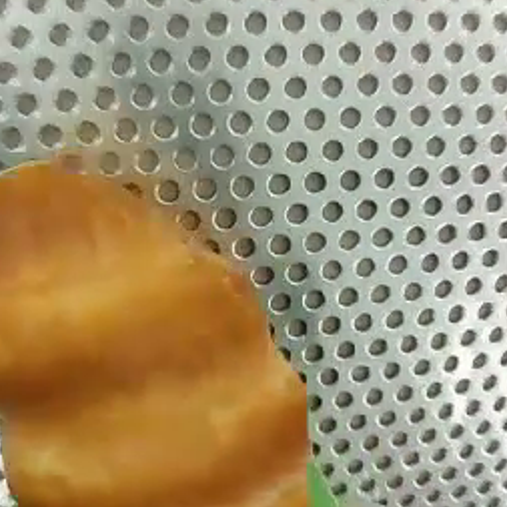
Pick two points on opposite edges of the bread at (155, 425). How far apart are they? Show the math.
Physical size ~ 4.5 cm
Edge pixels: (6, 466), (302, 386)
Apparent size = sqrt((302 - 6)**2 + (466 - 386)**2) = 307 px
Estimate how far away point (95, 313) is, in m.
0.097
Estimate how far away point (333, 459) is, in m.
0.181
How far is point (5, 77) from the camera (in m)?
0.147
